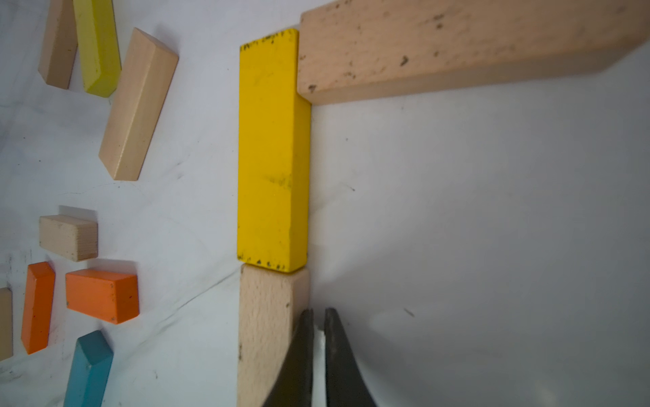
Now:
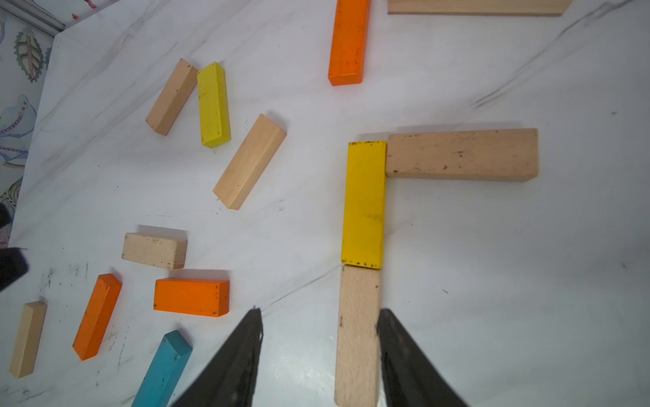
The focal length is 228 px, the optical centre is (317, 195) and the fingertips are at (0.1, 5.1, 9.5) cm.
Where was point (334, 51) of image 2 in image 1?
out of view
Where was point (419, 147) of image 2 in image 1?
[355, 26]
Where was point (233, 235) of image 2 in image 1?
[136, 216]
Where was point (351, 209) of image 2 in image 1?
[247, 171]
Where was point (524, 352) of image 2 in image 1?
out of view
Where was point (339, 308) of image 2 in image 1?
[238, 330]
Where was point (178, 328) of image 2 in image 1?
[100, 328]
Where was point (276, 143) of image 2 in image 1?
[164, 75]
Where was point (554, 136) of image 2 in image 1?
out of view
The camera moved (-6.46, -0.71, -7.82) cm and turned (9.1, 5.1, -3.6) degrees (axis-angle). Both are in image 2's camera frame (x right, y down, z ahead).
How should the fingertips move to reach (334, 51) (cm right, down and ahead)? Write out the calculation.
Same point in image 1: out of view, so can't triangulate
Depth ≈ 20.2 cm
Right of the camera ≈ 1.6 cm
Down from the camera ≈ -11.9 cm
Offset = (right, down, depth) - fingertips = (1.6, -11.9, 20.2) - (0.1, 5.1, 9.5) = (1.5, -17.0, 10.7) cm
Would the fingertips close on that exact spot? no
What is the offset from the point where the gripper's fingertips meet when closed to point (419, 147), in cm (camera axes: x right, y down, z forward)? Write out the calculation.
Same point in image 1: (355, 26)
Lens distortion: small
Corrected for the turn = (355, 26) rotated by (-9.1, -5.1, 3.6) degrees = (340, 80)
Parallax in x = 340 - 419 = -79 px
Pixels from centre = 340 - 317 = 23 px
Depth = (focal length · move right - pixels from centre · move ahead) / parallax = (228 · (-6.46) - 23 · (-7.82)) / (-79) = (-1472.88 - (-179.86)) / (-79) = -1293.02 / (-79) = 16.4 cm
Right of the camera ≈ 7.4 cm
Down from the camera ≈ -3.2 cm
Offset = (right, down, depth) - fingertips = (7.4, -3.2, 16.4) - (0.1, 5.1, 9.5) = (7.3, -8.3, 6.9) cm
Would the fingertips close on that exact spot? no
